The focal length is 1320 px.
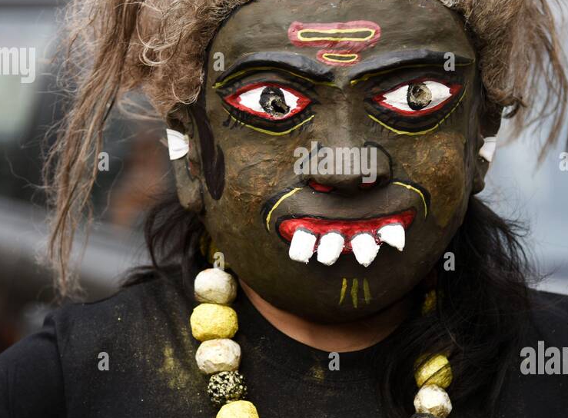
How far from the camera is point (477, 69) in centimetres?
224

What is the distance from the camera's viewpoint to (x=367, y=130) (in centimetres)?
207

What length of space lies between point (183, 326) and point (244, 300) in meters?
0.12

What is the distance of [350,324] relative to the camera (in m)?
2.24

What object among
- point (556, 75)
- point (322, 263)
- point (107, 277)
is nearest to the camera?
point (322, 263)

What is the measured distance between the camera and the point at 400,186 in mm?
2076

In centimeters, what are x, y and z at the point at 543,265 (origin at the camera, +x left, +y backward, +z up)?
(-64, -322, -14)

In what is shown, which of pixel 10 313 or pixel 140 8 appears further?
pixel 10 313

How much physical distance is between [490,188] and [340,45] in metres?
1.13

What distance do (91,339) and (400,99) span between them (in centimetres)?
66

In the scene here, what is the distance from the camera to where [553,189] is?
371cm

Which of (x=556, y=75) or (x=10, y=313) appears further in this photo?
(x=10, y=313)

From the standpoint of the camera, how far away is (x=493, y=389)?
223 centimetres

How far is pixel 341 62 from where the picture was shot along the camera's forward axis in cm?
206

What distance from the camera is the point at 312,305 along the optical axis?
2.10 metres

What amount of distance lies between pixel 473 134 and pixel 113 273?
177 cm

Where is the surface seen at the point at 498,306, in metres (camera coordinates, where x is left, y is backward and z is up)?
(-0.38, -2.31, -0.17)

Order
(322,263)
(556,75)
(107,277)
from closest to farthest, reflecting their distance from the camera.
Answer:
(322,263), (556,75), (107,277)

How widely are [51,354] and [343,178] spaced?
588 mm

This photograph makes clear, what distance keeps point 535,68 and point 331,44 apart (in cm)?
56

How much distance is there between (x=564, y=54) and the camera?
8.20ft

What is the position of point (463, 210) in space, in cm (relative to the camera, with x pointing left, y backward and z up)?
(-30, -220, 0)
